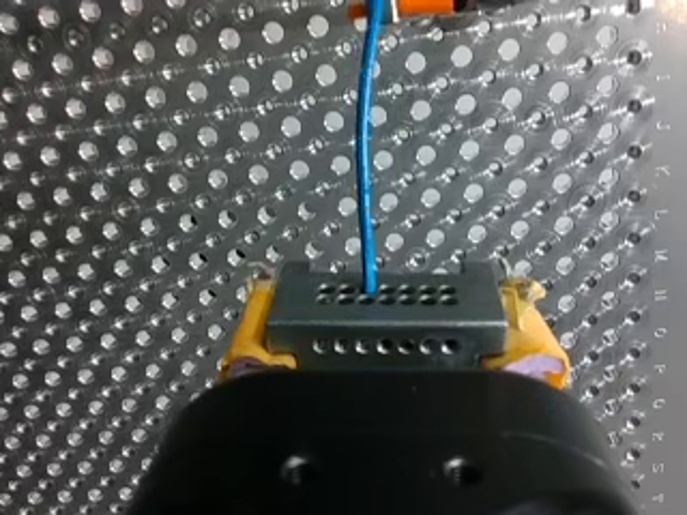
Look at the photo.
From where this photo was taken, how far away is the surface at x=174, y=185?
32.0 centimeters.

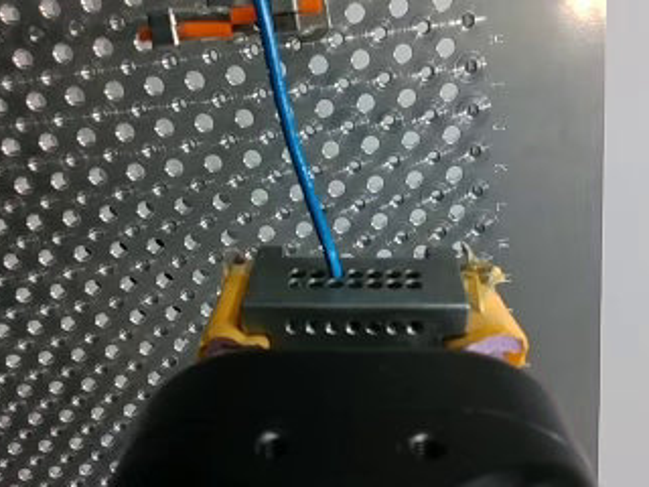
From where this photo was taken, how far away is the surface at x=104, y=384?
36.4 centimeters.

